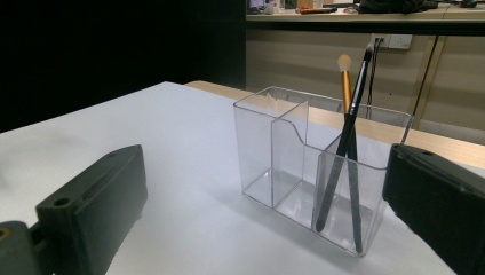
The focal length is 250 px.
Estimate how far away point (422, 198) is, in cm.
7.1
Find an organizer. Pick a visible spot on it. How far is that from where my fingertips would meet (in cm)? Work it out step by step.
Where the fingertips would meet: at (261, 151), depth ≈ 11.2 cm
Organizer: at (277, 185), depth ≈ 22.0 cm
Ahead = object depth - fingertip depth = 22.0 - 11.2 = 10.8 cm
Right of the fingertips ≈ 2.2 cm
Down from the fingertips ≈ 3.6 cm
Total distance = sqrt(ahead^2 + right^2 + down^2) = sqrt(10.8^2 + 2.2^2 + 3.6^2) = 11.6 cm
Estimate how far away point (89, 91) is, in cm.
121.5
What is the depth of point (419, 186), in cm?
7.1
